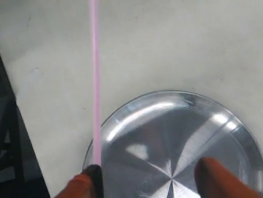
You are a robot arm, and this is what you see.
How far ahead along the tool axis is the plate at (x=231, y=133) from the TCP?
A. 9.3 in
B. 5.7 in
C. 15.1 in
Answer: A.
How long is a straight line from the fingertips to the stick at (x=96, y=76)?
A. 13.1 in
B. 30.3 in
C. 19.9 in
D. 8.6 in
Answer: A.
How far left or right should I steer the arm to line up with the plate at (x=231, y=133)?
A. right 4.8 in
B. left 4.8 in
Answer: A.
